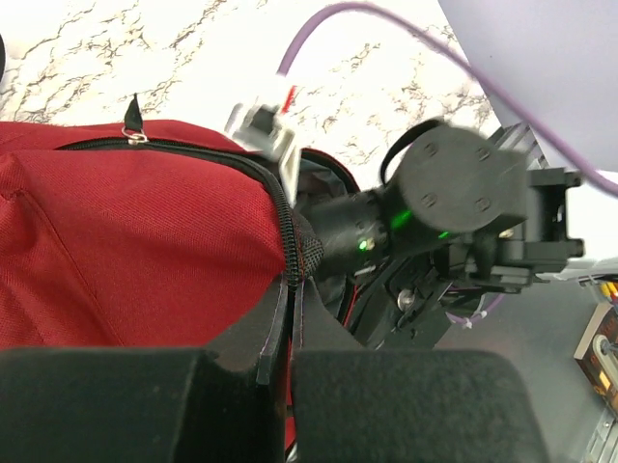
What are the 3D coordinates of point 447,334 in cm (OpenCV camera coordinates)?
(18.2, 13.2, 50.8)

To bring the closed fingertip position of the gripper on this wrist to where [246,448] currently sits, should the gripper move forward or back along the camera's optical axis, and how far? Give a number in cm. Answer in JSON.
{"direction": "back", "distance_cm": 9.1}

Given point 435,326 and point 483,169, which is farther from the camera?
point 435,326

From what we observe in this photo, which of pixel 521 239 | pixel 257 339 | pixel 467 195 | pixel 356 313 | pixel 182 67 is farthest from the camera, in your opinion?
pixel 356 313

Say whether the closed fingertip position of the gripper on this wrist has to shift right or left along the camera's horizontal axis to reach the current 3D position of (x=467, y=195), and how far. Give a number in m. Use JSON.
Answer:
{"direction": "right", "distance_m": 0.086}

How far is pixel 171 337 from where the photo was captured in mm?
173

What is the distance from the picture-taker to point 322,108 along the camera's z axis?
0.445 meters

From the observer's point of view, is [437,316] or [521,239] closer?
[521,239]

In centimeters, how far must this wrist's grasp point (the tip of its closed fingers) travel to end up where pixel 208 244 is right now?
3.8

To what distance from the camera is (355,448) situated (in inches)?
1.12

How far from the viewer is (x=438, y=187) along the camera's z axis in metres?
0.193

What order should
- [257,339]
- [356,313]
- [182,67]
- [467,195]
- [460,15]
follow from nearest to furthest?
[257,339]
[467,195]
[182,67]
[356,313]
[460,15]

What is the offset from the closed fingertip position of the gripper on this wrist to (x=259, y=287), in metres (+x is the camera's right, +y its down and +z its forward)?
(-0.015, 0.002, 0.007)

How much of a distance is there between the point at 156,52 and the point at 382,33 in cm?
29.9

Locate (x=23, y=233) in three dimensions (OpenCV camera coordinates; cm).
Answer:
(-13.4, -0.1, 17.3)

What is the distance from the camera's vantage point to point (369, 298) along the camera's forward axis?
453 millimetres

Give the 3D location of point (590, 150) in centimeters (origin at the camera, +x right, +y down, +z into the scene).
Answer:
(43.7, -13.4, 58.7)

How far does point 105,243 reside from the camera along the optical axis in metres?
0.162

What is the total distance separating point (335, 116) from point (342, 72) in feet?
0.193

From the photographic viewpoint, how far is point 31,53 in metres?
0.310

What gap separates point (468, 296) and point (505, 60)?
0.373 m

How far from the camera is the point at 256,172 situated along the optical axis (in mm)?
159

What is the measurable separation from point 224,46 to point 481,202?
324 millimetres

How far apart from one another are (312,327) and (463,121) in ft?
1.848

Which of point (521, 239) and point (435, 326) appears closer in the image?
point (521, 239)

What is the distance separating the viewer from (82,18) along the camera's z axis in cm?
33.0

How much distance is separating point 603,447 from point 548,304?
283 millimetres
